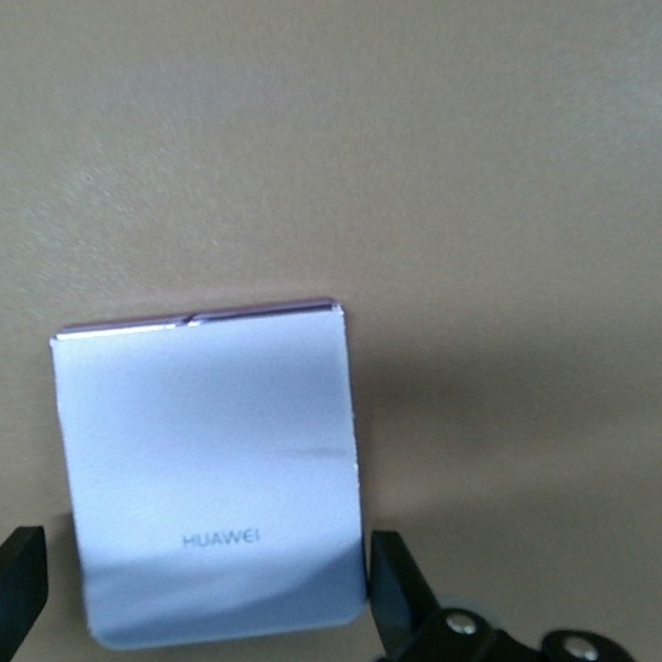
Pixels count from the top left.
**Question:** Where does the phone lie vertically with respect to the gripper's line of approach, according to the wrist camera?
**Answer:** Around 0.029 m up, I think.

